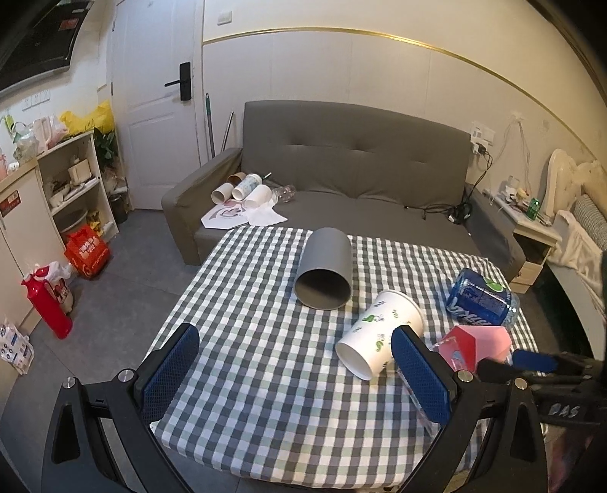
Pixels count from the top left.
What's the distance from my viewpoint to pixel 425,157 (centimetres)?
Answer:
95.4 centimetres
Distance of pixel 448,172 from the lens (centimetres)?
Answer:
95.6 centimetres
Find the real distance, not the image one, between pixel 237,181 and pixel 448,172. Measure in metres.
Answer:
1.036 metres
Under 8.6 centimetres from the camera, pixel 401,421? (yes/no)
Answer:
no
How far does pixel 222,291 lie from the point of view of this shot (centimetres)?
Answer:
31.1 centimetres
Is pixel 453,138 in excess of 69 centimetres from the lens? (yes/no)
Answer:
yes
